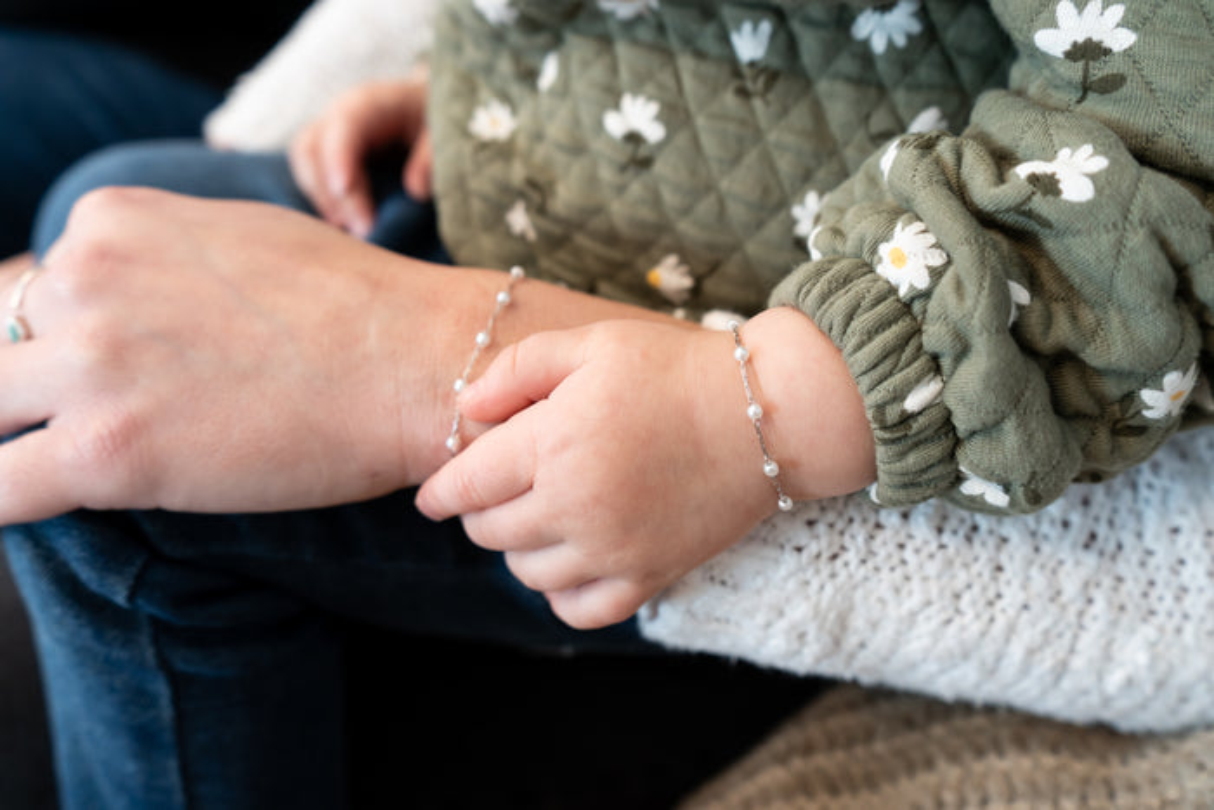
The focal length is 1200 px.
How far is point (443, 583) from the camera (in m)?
0.353
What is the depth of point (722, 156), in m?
0.333
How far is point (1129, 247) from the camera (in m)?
0.268
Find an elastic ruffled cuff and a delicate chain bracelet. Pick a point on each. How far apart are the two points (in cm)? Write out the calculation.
Elastic ruffled cuff: at (883, 373), depth ~ 27.4 cm
Delicate chain bracelet: at (758, 418), depth ~ 28.7 cm
Gap across the image ~ 2.9 cm
Depth gap = 28.7 - 27.4 = 1.3 cm
Straight-line distance = sqrt(gap across the image**2 + depth gap**2) = sqrt(2.9**2 + 1.3**2) = 3.2 cm
